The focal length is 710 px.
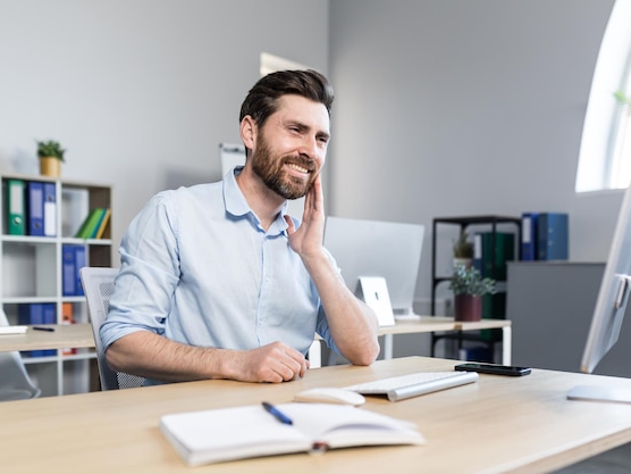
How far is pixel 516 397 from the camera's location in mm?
1298

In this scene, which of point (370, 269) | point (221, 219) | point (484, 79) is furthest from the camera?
point (484, 79)

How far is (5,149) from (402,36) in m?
3.23

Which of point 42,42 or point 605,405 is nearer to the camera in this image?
point 605,405

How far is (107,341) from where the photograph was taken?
1.52 m

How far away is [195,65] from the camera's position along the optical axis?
18.0ft

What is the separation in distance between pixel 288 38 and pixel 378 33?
775mm

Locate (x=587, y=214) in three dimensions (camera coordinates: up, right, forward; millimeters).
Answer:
(147, 1764, 4591)

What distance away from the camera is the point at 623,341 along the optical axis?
12.2ft

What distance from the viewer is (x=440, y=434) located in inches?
38.8

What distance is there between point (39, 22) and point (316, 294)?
12.0ft

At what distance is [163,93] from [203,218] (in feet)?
12.6

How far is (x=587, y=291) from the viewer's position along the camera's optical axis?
3.94 metres

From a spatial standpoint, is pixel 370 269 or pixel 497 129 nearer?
pixel 370 269

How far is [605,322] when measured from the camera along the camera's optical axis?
1116 millimetres

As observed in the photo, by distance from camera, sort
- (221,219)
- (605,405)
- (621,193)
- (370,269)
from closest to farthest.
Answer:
(605,405) → (221,219) → (370,269) → (621,193)

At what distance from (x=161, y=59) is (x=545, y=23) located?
276 centimetres

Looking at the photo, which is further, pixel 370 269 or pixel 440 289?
pixel 440 289

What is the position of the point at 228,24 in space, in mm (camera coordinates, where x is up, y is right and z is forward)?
(1703, -696, 5697)

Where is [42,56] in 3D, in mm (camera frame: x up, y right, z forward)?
(1175, -1778, 4635)

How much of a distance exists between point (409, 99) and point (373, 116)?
1.30 feet

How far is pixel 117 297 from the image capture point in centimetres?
155

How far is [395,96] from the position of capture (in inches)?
232
